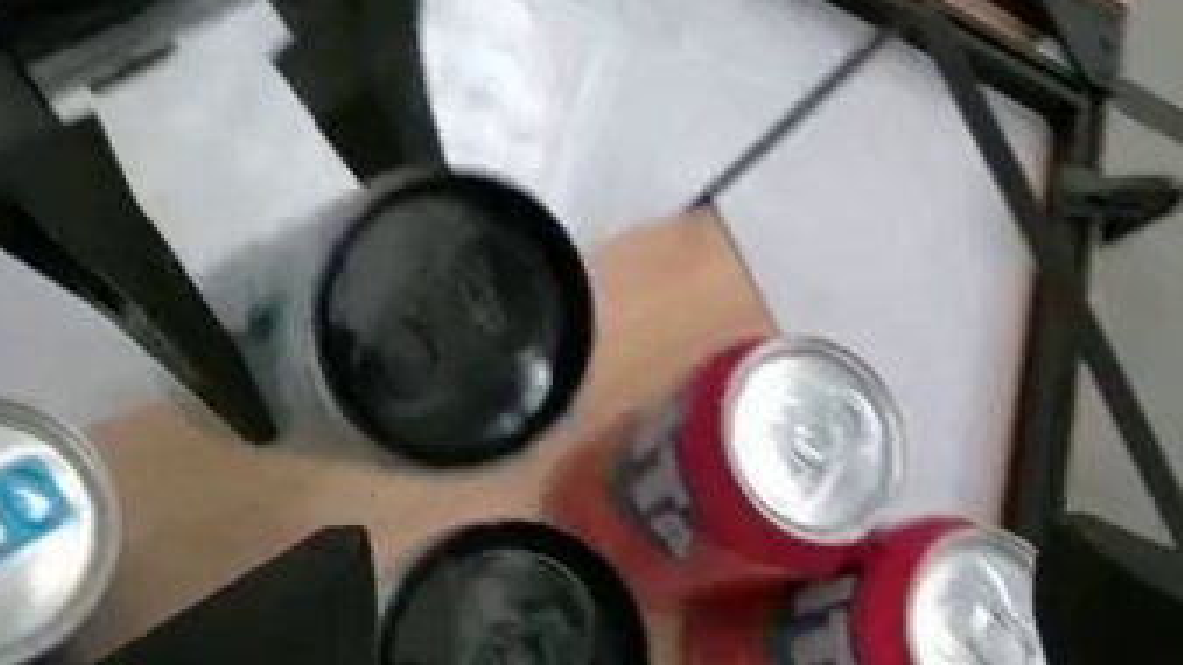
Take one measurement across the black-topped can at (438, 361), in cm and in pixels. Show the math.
True span ~ 5.1 cm
Edge pixels: (352, 198), (491, 461)
Span in the image = sqrt((491 - 352)**2 + (461 - 198)**2) = 297 px
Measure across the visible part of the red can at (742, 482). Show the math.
True span ~ 5.7 cm
Edge pixels: (679, 392), (807, 575)
Span in the image = sqrt((807 - 679)**2 + (575 - 392)**2) = 223 px
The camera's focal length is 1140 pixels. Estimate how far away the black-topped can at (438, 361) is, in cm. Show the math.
Distance from the camera = focal length * true span / span in the image = 1140 * 5.1 / 297 = 19.6 cm
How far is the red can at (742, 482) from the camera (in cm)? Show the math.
Distance from the camera = focal length * true span / span in the image = 1140 * 5.7 / 223 = 29.1 cm
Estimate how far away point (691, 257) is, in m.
0.431
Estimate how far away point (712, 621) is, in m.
0.367
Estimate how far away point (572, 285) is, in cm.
20.9
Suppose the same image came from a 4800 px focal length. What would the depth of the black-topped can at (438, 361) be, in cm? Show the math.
Distance from the camera = focal length * true span / span in the image = 4800 * 5.1 / 297 = 82.4 cm
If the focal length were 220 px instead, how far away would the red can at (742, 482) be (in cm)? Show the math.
Distance from the camera = focal length * true span / span in the image = 220 * 5.7 / 223 = 5.6 cm
